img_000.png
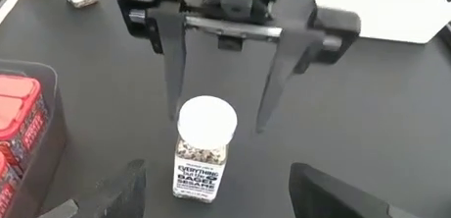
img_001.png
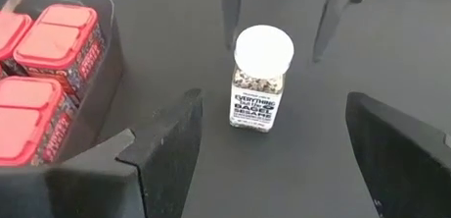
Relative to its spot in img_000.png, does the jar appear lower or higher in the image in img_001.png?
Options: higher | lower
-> higher
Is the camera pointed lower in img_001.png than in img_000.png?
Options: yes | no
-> yes
